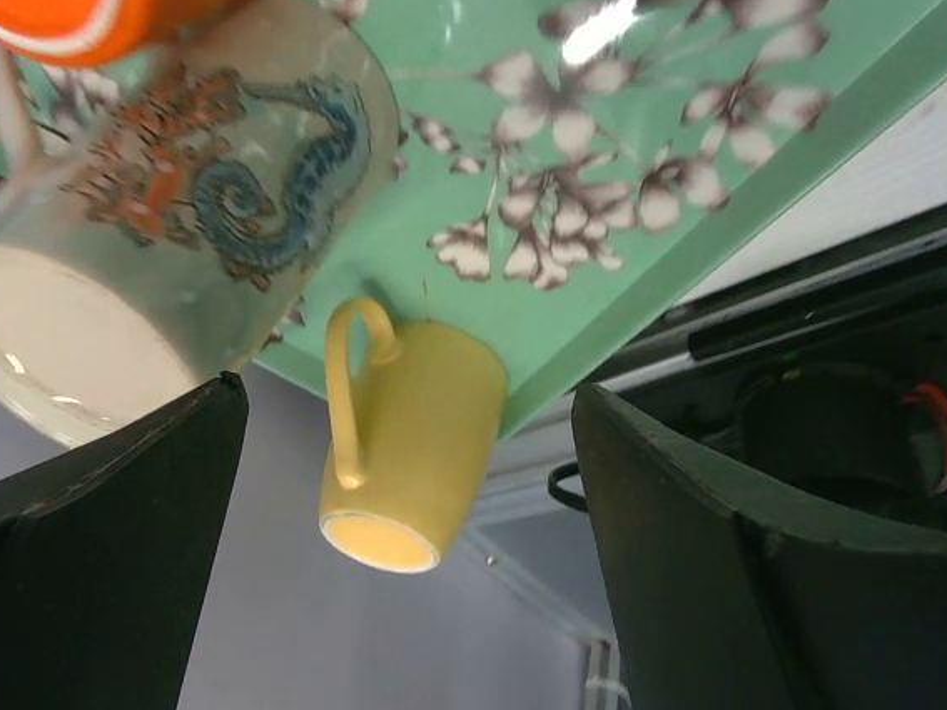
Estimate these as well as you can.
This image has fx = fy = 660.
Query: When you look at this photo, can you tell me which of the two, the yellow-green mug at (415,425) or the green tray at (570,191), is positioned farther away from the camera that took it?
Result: the yellow-green mug
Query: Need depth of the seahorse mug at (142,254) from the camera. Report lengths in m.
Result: approximately 0.156 m
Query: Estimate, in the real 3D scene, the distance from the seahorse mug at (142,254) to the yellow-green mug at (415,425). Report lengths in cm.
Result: approximately 16.6 cm
